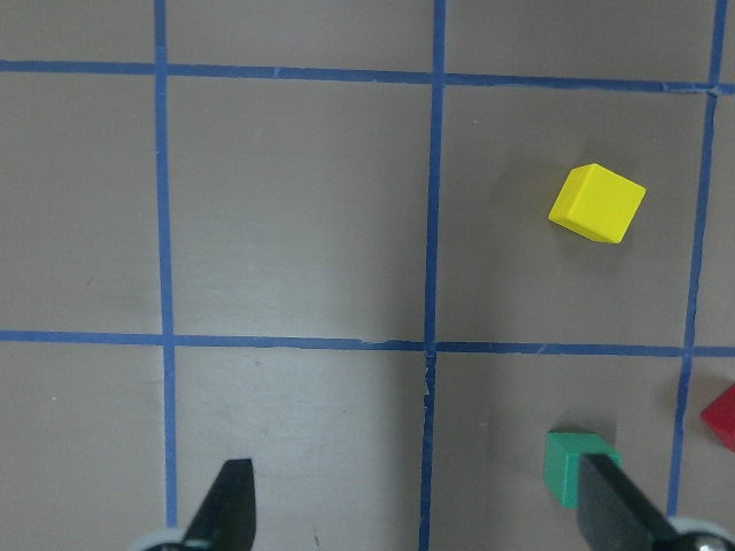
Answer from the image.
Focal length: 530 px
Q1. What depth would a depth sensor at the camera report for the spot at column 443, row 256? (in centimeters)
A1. Looks like 48.4 centimeters.

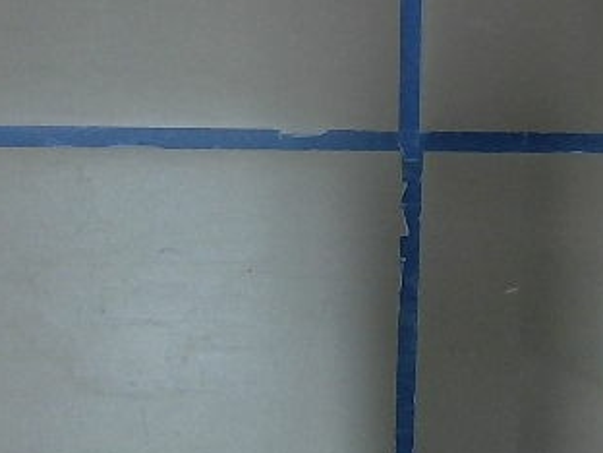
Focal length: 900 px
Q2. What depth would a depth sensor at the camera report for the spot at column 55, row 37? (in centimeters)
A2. Looks like 43.0 centimeters.

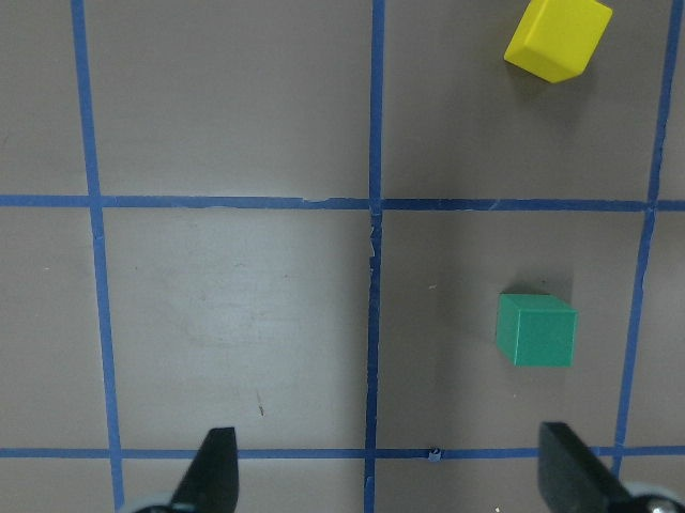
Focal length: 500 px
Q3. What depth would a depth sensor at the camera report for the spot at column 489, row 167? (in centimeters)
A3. Looks like 42.6 centimeters.

